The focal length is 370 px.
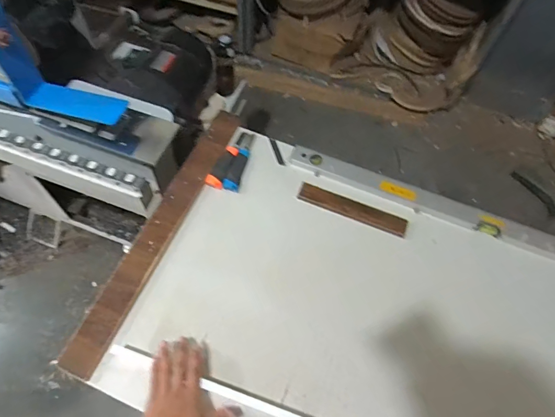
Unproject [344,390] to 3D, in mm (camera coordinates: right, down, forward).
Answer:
(132, 360, 751)

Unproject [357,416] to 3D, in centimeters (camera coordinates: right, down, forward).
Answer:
(15.0, 39.6, 72.4)

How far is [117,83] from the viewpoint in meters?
1.072

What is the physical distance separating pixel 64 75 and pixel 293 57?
1431 millimetres

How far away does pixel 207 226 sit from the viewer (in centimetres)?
84.5

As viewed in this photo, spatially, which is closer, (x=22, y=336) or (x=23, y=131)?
(x=23, y=131)

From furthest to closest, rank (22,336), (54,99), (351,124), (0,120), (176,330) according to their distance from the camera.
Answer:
(351,124) → (22,336) → (0,120) → (54,99) → (176,330)

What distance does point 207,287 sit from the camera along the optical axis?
2.570 ft

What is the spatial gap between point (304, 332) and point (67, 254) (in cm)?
129.5

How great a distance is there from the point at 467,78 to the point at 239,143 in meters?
1.542

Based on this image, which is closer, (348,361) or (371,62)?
(348,361)

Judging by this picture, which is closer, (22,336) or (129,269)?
(129,269)

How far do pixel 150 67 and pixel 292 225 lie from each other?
65.6cm

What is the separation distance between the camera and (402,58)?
80.58 inches

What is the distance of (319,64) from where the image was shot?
208.5cm

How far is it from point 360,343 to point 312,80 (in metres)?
1.705

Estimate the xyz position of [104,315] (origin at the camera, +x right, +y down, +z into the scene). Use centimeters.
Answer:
(-35.1, 21.7, 73.4)

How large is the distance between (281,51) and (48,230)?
1555 millimetres

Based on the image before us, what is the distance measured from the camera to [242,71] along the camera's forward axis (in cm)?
231.2

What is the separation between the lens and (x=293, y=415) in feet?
2.197

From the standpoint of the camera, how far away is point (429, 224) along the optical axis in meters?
0.915

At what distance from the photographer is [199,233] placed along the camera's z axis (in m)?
0.830

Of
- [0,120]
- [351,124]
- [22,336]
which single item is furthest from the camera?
[351,124]
